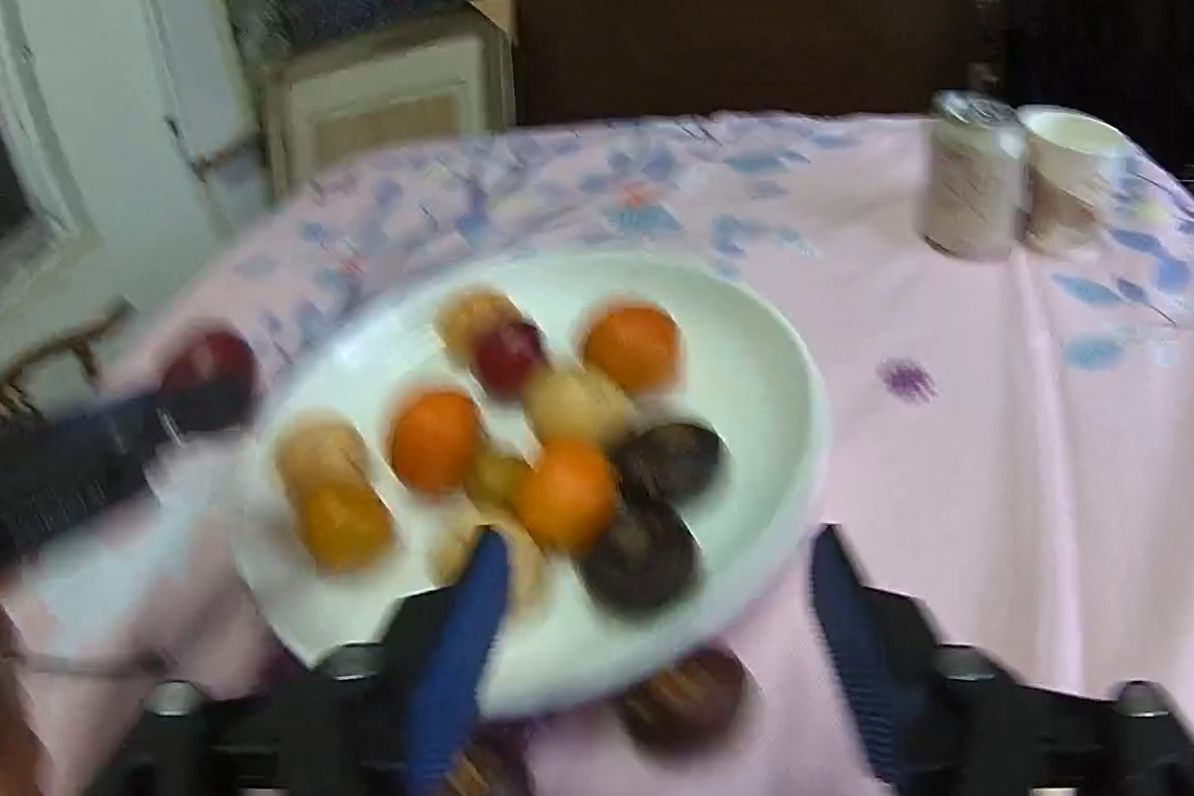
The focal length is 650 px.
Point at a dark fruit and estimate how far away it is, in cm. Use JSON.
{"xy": [509, 353], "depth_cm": 28.6}
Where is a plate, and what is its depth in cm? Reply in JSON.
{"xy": [748, 371], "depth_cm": 28.5}
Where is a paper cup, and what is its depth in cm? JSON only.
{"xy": [1078, 159], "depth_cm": 30.8}
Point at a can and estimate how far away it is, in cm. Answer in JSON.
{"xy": [980, 144], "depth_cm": 32.2}
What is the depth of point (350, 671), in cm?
7.3
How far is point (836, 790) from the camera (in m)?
0.164
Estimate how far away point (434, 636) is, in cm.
8.3
